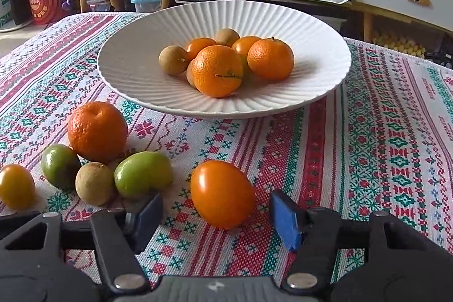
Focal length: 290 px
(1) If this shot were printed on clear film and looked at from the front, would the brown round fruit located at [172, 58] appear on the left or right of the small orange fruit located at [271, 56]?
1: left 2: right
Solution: 1
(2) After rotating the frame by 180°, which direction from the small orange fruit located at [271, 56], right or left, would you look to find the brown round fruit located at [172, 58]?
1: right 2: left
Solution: 1
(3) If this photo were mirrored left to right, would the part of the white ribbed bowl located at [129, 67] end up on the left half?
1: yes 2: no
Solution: 2
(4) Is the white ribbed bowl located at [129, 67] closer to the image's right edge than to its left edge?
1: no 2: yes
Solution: 1
